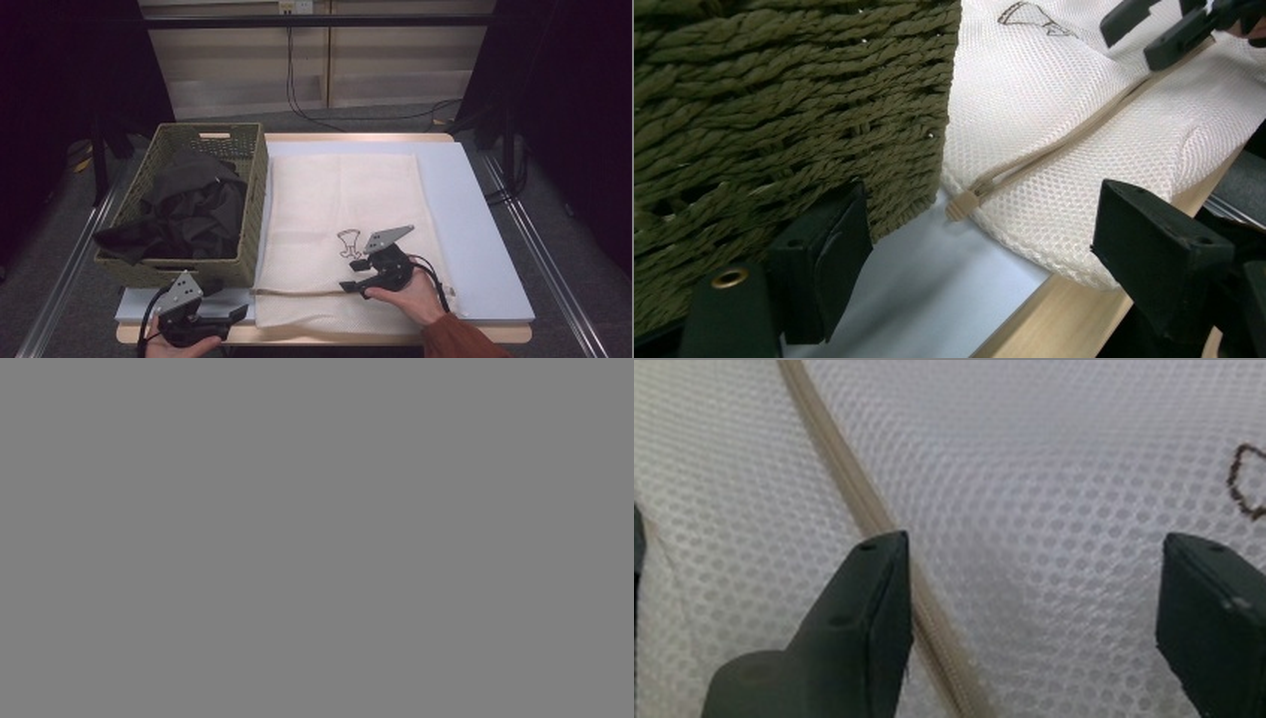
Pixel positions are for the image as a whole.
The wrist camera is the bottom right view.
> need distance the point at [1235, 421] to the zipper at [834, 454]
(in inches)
4.5
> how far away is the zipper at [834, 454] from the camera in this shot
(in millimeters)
169
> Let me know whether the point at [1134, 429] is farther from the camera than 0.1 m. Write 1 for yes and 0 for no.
1
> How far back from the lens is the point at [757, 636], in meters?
0.128
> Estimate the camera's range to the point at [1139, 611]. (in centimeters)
11.0
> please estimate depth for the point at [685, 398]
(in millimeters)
194
